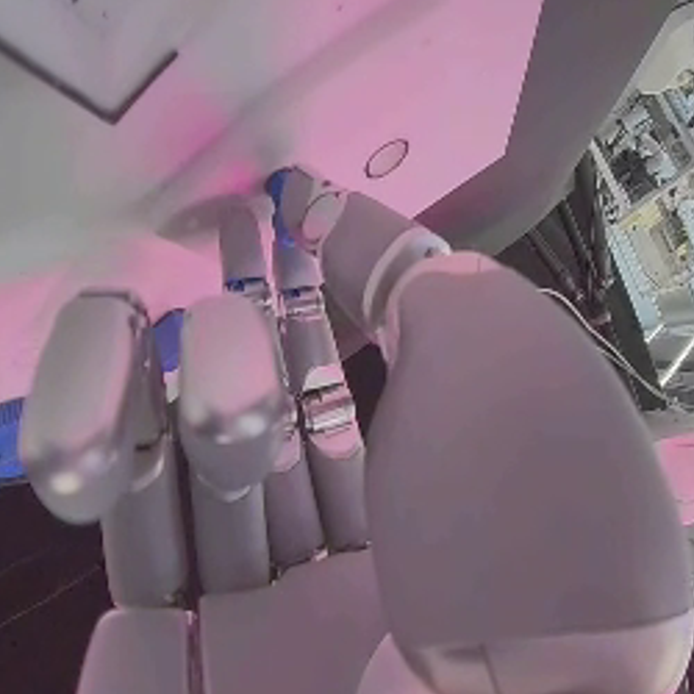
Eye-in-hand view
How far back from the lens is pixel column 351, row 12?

8.4 centimeters

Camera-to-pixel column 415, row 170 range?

18.7 centimeters

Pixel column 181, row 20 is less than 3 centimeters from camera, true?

no

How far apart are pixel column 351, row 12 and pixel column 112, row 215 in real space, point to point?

8.5 centimeters

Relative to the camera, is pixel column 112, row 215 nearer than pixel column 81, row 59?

no

